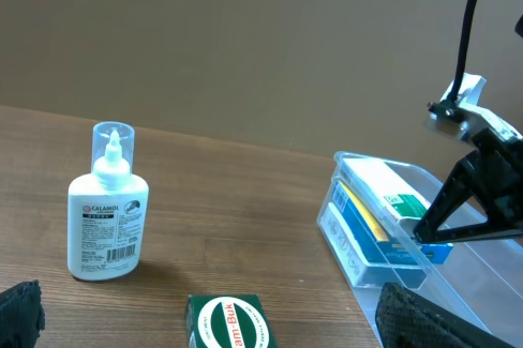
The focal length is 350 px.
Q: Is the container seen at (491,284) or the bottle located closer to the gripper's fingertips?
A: The bottle.
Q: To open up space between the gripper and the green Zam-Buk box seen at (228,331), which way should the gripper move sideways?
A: Left.
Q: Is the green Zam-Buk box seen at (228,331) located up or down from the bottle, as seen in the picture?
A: Down.
